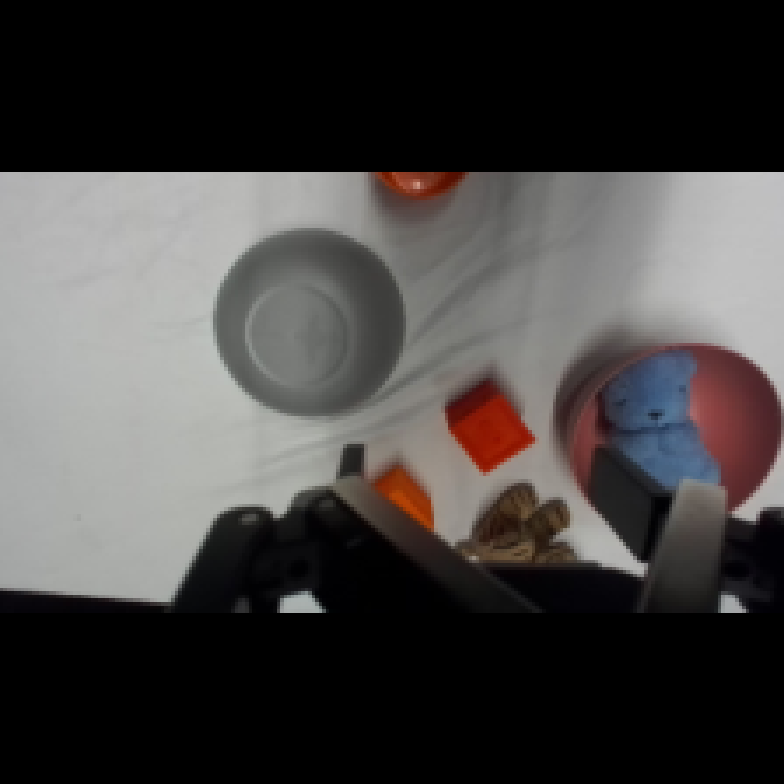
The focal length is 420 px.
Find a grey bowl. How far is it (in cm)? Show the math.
Location: (309, 323)
Endpoints: (244, 256), (377, 390)
Size in the image = sqrt((377 - 244)^2 + (390 - 256)^2) = 189 px
Actual size: about 16.1 cm
Distance = focal length * actual size / size in the image = 420 * 16.1 / 189 = 35.8 cm
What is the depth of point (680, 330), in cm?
40.6
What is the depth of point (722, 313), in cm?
40.2
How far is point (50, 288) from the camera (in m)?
0.397
